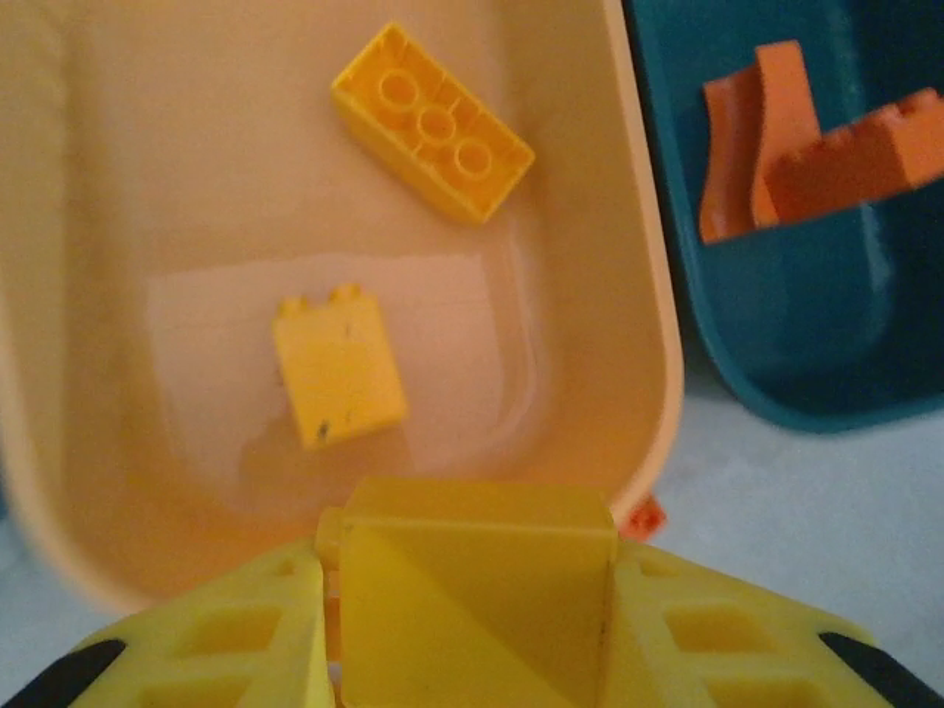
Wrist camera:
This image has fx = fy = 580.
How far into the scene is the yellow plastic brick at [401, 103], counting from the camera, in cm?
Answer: 18.4cm
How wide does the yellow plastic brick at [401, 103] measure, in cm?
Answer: 3.5cm
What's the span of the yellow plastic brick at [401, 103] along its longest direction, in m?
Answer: 0.062m
